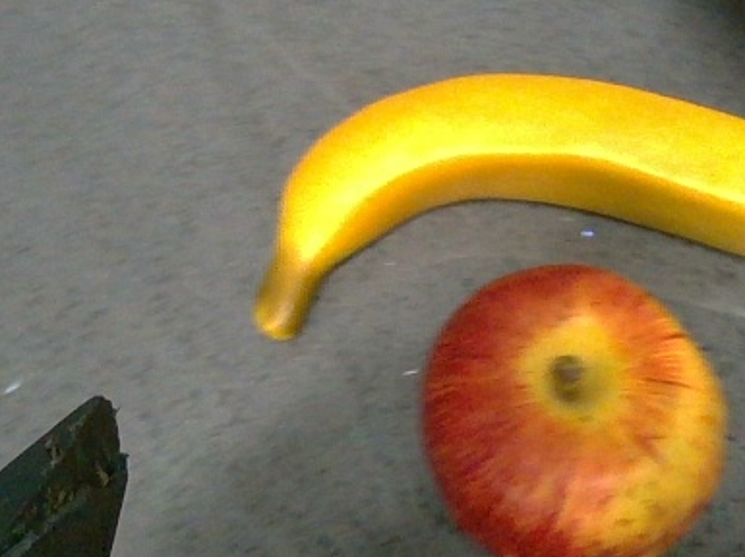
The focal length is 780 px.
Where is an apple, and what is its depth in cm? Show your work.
Position in the image: (575, 416)
Opposite edges: (472, 295), (665, 552)
Size in the image = √((665 - 472)² + (552 - 295)²) = 321 px
True size ≈ 6.7 cm
Depth = focal length × true size / size in the image = 780 × 6.7 / 321 = 16.3 cm
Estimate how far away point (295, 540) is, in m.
0.218
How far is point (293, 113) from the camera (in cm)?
30.7
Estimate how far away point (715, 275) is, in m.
0.243
